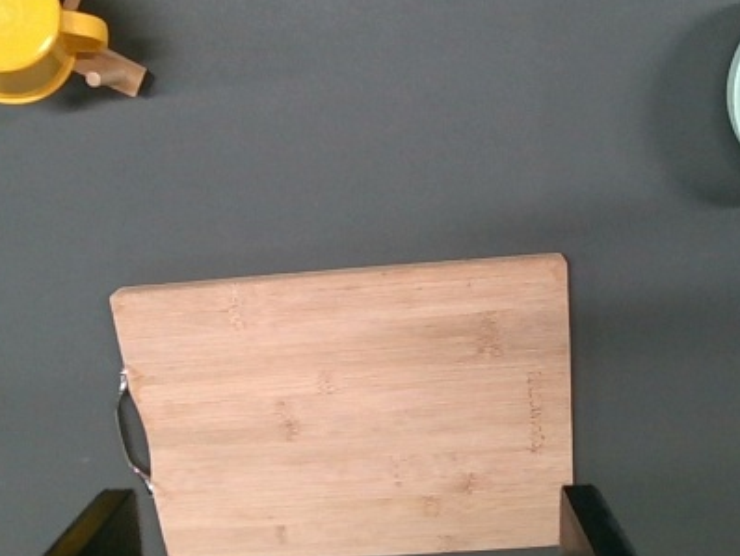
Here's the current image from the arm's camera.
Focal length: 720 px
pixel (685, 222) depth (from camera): 0.498 meters
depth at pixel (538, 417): 0.538 meters
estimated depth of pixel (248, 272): 0.533 meters
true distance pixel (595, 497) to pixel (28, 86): 0.417 meters
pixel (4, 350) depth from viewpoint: 0.567 meters
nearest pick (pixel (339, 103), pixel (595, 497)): Pixel (595, 497)
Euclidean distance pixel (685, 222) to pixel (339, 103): 0.256 meters
